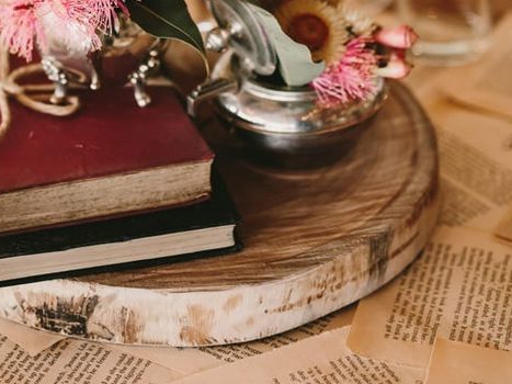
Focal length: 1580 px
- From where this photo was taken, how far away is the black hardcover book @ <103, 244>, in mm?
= 775
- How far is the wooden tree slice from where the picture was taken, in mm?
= 792
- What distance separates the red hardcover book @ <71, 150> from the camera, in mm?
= 784
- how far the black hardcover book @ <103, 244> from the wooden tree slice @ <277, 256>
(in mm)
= 89
